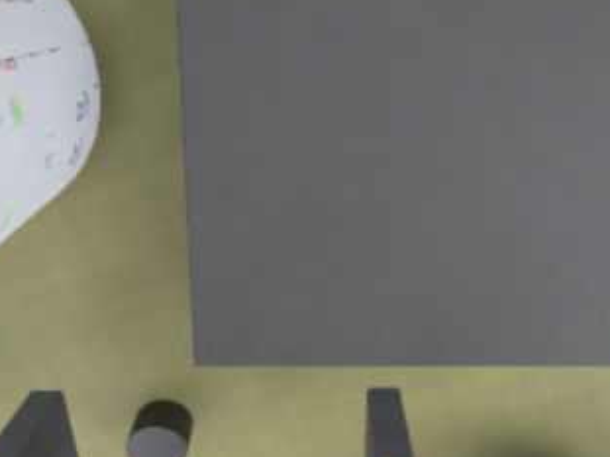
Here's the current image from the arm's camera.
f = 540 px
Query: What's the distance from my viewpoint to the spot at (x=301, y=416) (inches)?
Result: 6.6 inches
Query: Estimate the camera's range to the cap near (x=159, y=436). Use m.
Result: 0.153 meters
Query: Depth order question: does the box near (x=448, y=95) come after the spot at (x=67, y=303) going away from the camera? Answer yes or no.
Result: no
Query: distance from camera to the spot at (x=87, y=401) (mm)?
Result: 162 millimeters
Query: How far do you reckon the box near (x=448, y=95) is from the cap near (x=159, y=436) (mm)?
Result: 119 millimeters
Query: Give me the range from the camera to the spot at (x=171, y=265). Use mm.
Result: 146 millimeters
